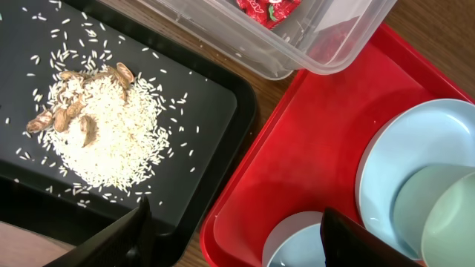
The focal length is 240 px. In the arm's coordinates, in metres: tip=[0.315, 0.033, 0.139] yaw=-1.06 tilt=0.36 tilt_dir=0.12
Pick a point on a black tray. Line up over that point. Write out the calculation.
Black tray: pixel (48, 214)
Where the gripper would land: (216, 150)
Gap right in the image ≈ -0.148 m
Gap up in the image ≈ -0.053 m
Image right, in the arm's axes = (cos(yaw), sin(yaw)) = (cos(-1.06), sin(-1.06)) = (0.489, -0.872)
Image up, in the arm's axes = (-sin(yaw), cos(yaw)) = (0.872, 0.489)
Move = gap right × image right + gap up × image up = -0.148 × (0.489, -0.872) + (-0.053) × (0.872, 0.489) = (-0.119, 0.103) m
Target = tip + move = (0.315, 0.033) + (-0.119, 0.103) = (0.196, 0.136) m
Length of the move = √((-0.119)² + 0.103²) = 0.157 m
Lined up already (within 0.02 m)? 0.157 ≥ 0.02, so no
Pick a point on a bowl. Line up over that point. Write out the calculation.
Bowl: pixel (294, 245)
Where the gripper would land: (216, 150)
Gap right in the image ≈ 0.088 m
Gap up in the image ≈ -0.111 m
Image right, in the arm's axes = (cos(yaw), sin(yaw)) = (cos(-1.06), sin(-1.06)) = (0.489, -0.872)
Image up, in the arm's axes = (-sin(yaw), cos(yaw)) = (0.872, 0.489)
Move = gap right × image right + gap up × image up = 0.088 × (0.489, -0.872) + (-0.111) × (0.872, 0.489) = (-0.054, -0.131) m
Target = tip + move = (0.315, 0.033) + (-0.054, -0.131) = (0.261, -0.098) m
Length of the move = √((-0.054)² + (-0.131)²) = 0.142 m
Lined up already (within 0.02 m)? 0.142 ≥ 0.02, so no
